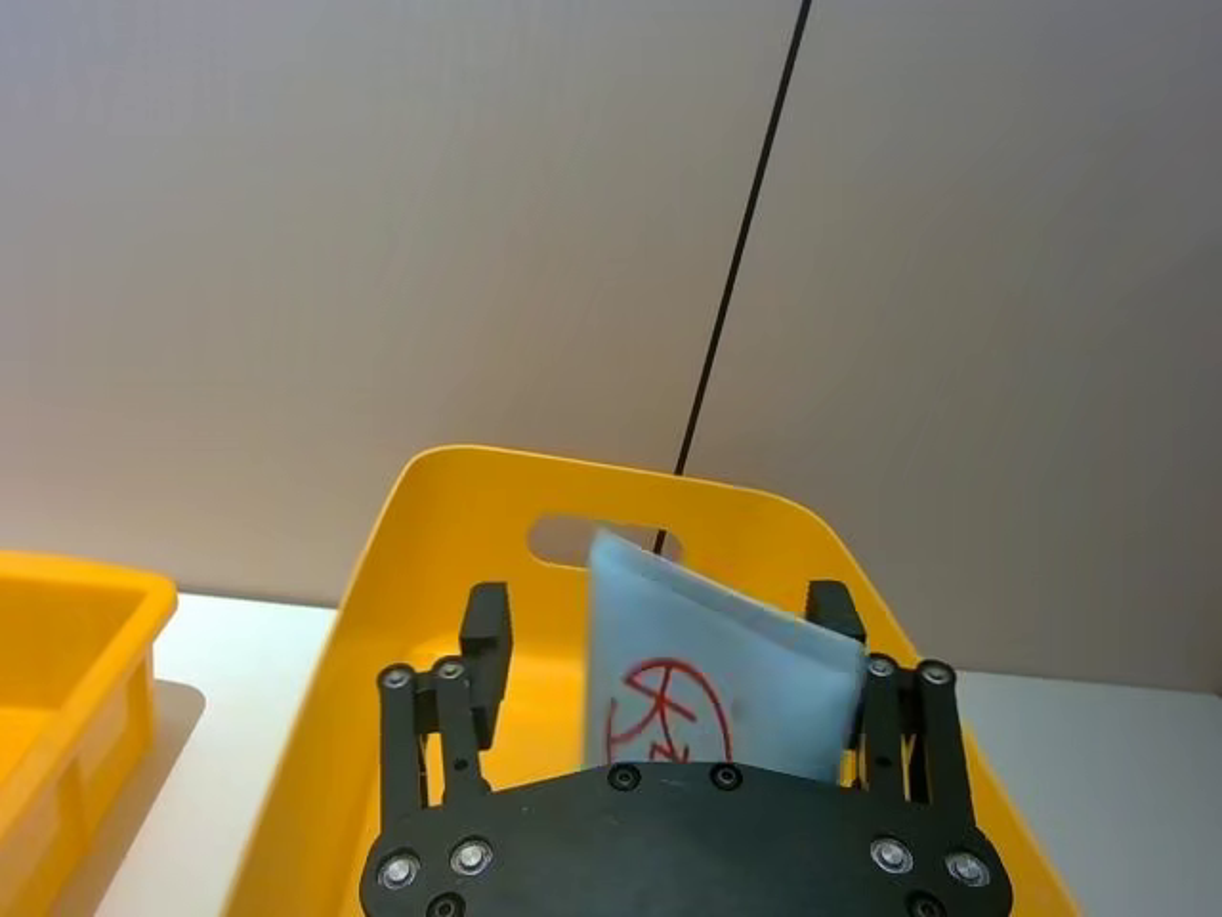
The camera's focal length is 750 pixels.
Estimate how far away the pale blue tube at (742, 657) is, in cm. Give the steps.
Actual size ~ 5.6 cm
Edges: (587, 647), (859, 665)
Size in pixels = sqrt((859 - 587)**2 + (665 - 647)**2) = 273 px
Distance = focal length * actual size / size in pixels = 750 * 5.6 / 273 = 15.4 cm
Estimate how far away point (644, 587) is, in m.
0.154
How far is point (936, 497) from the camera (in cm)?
42.6
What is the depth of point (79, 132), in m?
0.298
